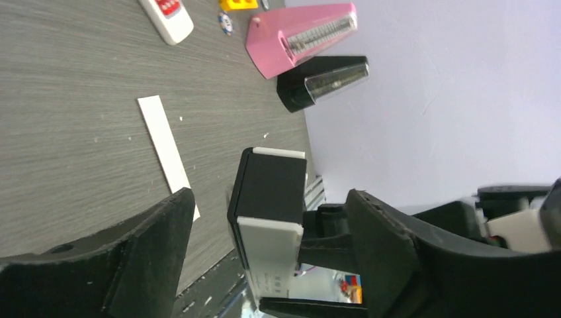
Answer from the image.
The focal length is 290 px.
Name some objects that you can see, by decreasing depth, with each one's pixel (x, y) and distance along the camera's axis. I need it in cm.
- pink stapler: [278, 40], 52.2 cm
- white remote control: [171, 18], 33.1 cm
- white strip: [151, 107], 30.7 cm
- white strip: [271, 248], 12.4 cm

